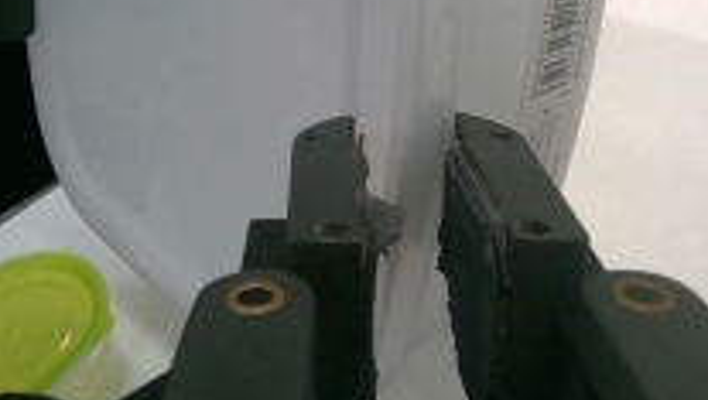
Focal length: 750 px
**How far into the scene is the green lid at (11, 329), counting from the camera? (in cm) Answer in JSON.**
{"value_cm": 40.6}

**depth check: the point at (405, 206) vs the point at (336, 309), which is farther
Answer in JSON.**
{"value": "point at (405, 206)"}

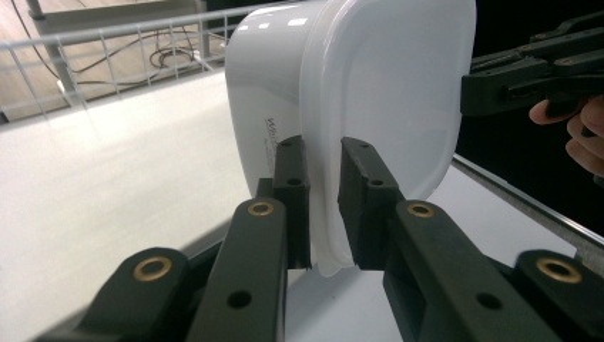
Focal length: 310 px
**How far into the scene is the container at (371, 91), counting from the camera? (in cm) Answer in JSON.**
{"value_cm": 15.1}

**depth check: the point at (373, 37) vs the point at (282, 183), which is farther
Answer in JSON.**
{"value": "point at (373, 37)"}

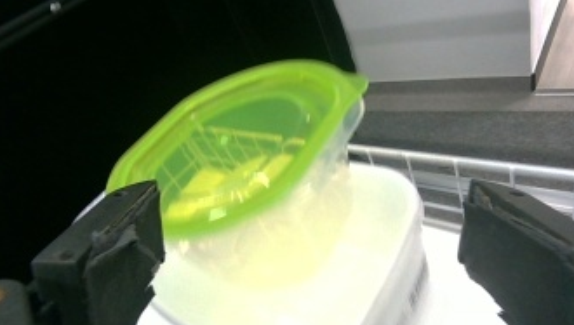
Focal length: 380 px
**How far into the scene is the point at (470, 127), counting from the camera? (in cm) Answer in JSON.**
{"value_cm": 150.4}

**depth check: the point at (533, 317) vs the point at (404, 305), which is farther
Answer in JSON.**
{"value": "point at (404, 305)"}

